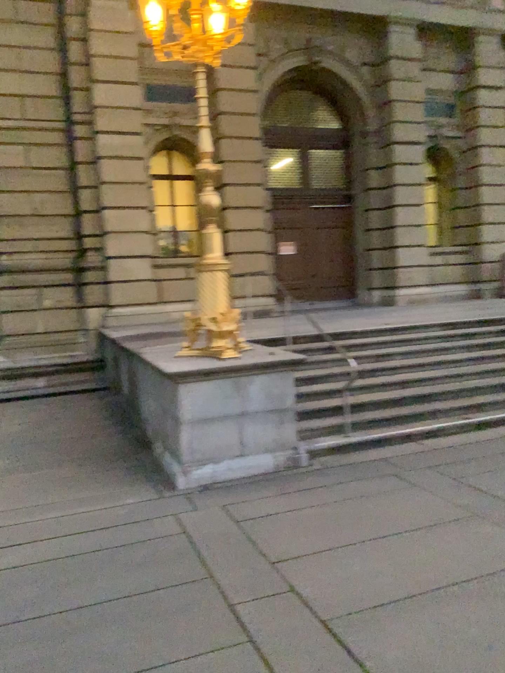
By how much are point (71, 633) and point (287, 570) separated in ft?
4.35

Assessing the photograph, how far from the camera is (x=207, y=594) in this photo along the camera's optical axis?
3348mm

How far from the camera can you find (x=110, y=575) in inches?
143

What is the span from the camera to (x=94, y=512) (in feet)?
15.3

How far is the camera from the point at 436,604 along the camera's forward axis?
10.1 ft

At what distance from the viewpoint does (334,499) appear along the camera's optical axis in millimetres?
4691

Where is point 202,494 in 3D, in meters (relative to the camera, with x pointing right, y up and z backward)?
(-0.44, -1.47, -4.99)

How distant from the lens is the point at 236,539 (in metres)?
4.07

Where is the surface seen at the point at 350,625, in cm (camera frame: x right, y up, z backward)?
(52, -157, -295)

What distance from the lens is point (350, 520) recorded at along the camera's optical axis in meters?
4.27

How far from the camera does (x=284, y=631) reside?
116 inches

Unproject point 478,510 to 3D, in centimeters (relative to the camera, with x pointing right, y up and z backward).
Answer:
(173, -138, -427)

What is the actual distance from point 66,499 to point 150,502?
0.77 metres

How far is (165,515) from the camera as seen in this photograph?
4.57 m
